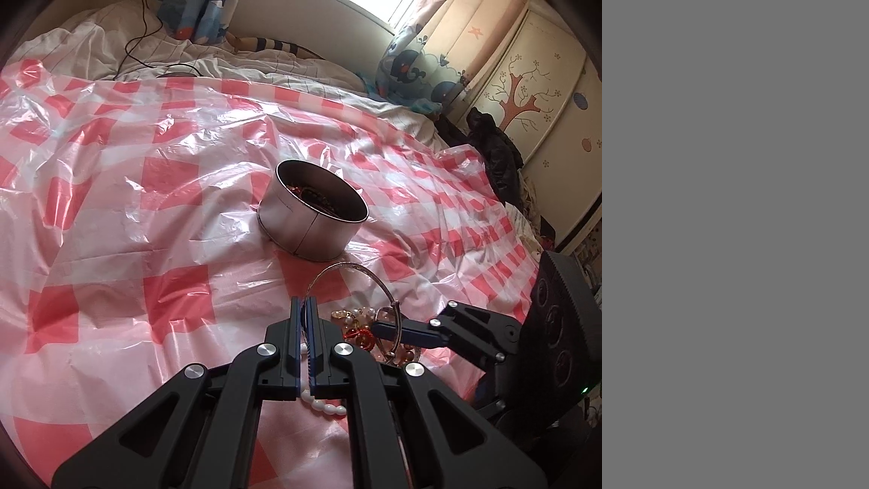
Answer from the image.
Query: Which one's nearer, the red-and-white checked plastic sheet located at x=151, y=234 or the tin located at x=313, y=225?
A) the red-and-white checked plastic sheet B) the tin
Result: A
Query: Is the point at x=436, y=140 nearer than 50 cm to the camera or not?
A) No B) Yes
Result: A
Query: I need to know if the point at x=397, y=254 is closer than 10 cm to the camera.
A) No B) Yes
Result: A
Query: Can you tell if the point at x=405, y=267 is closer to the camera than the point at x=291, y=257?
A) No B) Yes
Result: A
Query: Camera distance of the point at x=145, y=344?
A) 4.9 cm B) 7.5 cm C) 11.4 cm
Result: C
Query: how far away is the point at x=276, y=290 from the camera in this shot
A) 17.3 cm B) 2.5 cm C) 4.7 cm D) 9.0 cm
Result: A
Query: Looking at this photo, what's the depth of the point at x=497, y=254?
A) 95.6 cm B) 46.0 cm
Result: B
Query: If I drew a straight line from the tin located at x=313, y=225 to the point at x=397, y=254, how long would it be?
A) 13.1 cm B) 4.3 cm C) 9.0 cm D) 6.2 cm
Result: A
